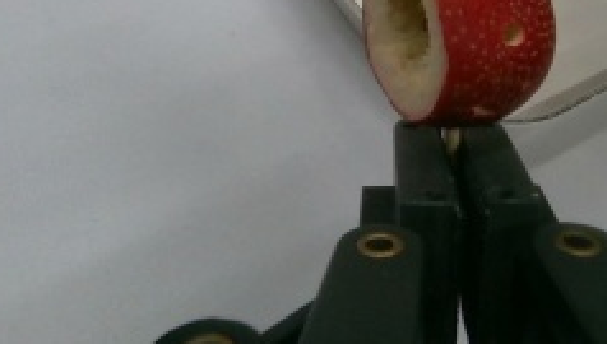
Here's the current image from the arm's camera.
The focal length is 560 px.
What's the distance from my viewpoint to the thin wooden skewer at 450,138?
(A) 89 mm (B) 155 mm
A
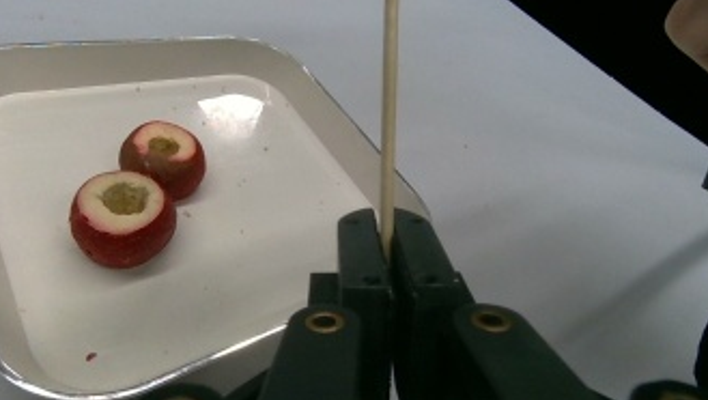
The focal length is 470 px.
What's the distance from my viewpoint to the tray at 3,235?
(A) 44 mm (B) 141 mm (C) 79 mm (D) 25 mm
B
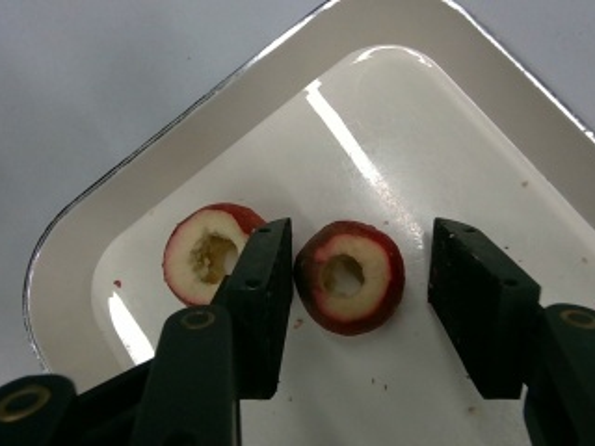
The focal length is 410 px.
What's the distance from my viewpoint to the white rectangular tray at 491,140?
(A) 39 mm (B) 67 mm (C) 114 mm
C
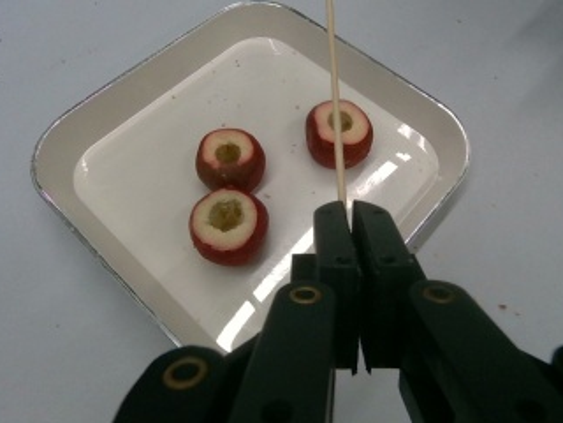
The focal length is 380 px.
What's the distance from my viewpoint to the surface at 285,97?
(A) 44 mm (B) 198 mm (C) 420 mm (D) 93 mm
B
